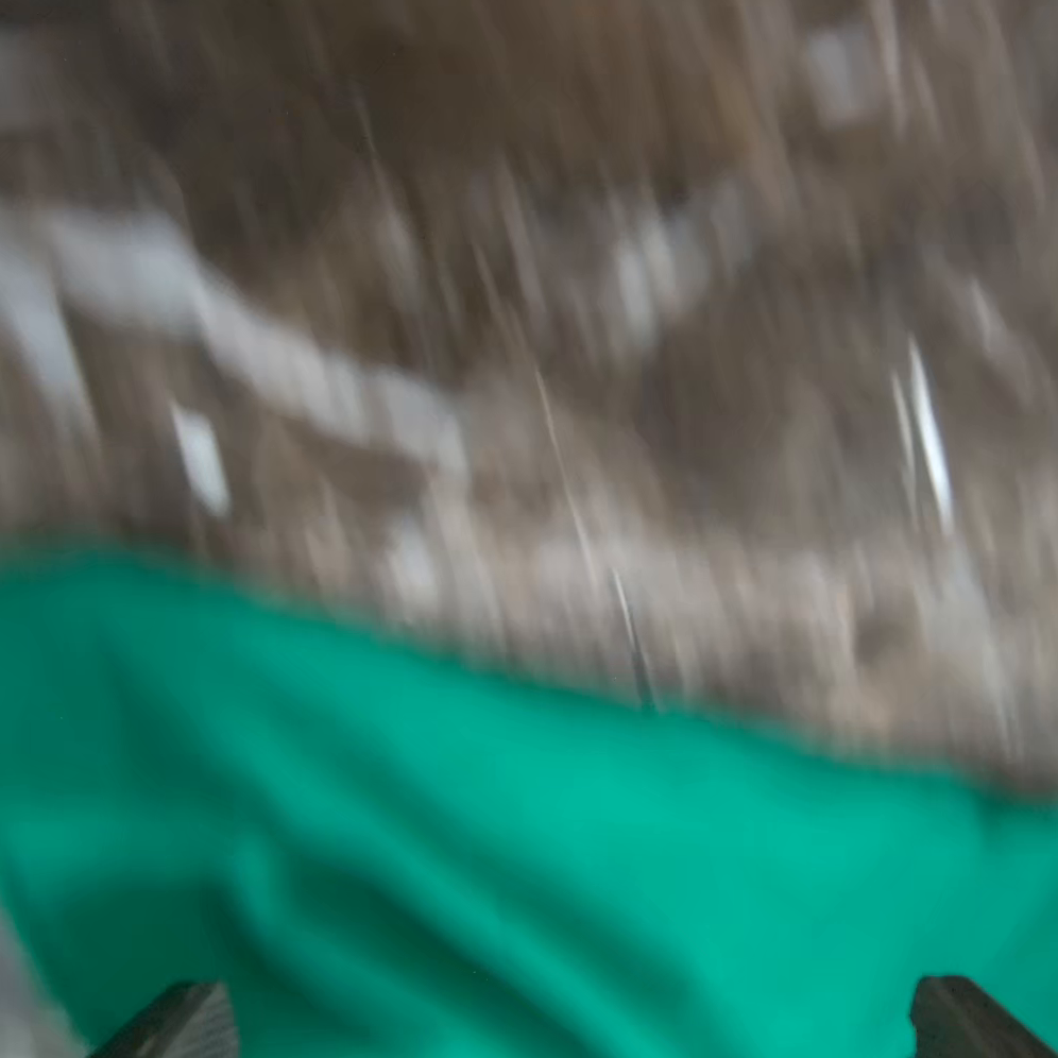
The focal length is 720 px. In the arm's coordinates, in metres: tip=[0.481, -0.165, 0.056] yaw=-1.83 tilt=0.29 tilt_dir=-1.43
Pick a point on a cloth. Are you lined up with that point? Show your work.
Cloth: pixel (569, 931)
Going straight down, the gripper lands at: (509, 828)
Gap right in the picture ≈ 0.011 m
Gap up in the picture ≈ -0.025 m
Picture right, in the arm's axes = (cos(yaw), sin(yaw)) = (cos(-1.83), sin(-1.83)) = (-0.256, -0.967)
Picture up, in the arm's axes = (-sin(yaw), cos(yaw)) = (0.967, -0.256)
Move = gap right × picture right + gap up × picture up = 0.011 × (-0.256, -0.967) + (-0.025) × (0.967, -0.256) = (-0.027, -0.004) m
Target = tip + move = (0.481, -0.165) + (-0.027, -0.004) = (0.454, -0.169) m
Distance to move = √((-0.027)² + (-0.004)²) = 0.027 m
Lined up (within 0.02 m)? 0.027 ≥ 0.02, so no
